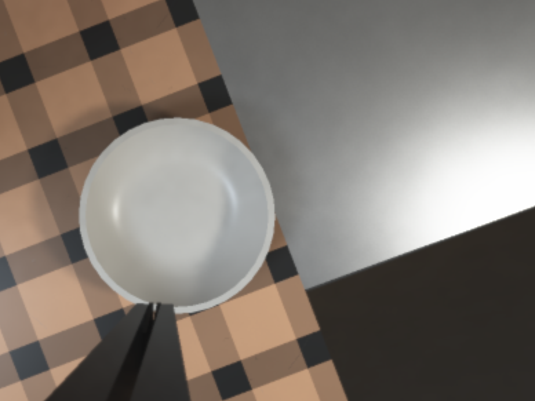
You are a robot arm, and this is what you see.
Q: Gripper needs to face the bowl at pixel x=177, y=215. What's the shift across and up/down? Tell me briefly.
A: You'd go 0.2 cm to the right and 0.9 cm up.
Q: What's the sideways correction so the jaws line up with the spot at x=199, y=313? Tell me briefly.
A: My estimate is 1.3 cm to the right.
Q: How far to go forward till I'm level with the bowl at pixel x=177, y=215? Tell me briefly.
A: Still 10.1 cm.
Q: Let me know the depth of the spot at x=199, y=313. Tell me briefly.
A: Looks like 23.4 cm.
